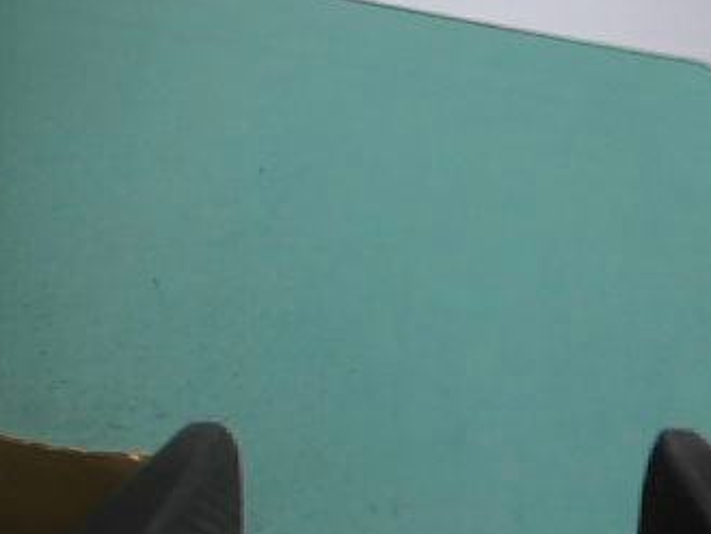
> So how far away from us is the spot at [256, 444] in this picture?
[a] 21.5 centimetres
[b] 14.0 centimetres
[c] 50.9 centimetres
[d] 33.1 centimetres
[c] 50.9 centimetres
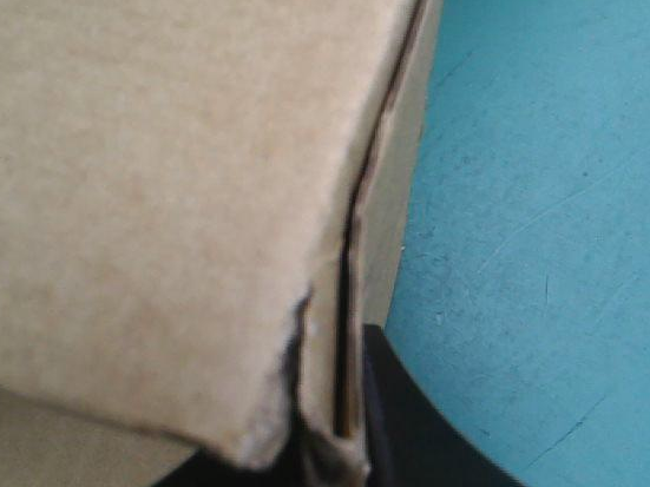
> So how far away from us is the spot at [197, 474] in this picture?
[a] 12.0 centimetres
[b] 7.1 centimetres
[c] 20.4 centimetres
[b] 7.1 centimetres
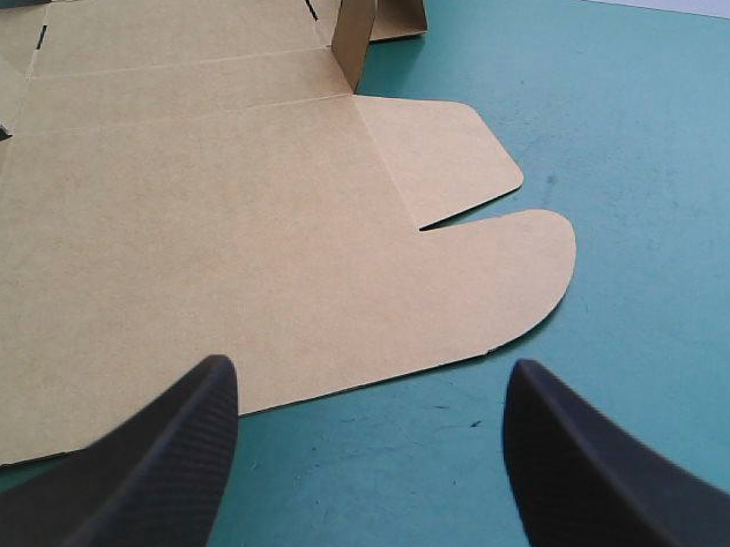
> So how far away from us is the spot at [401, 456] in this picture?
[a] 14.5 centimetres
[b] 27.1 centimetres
[b] 27.1 centimetres
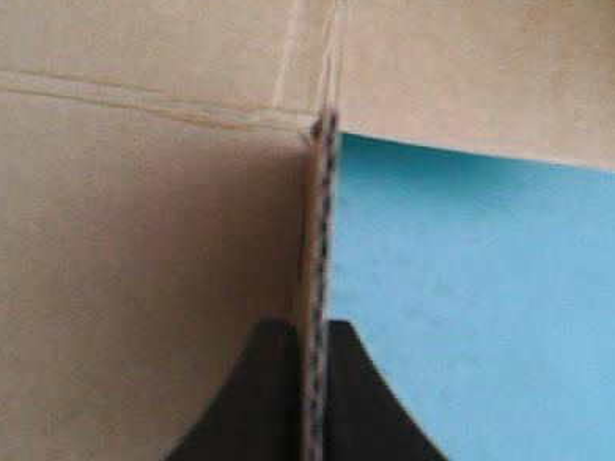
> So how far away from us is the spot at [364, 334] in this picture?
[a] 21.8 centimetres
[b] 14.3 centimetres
[a] 21.8 centimetres
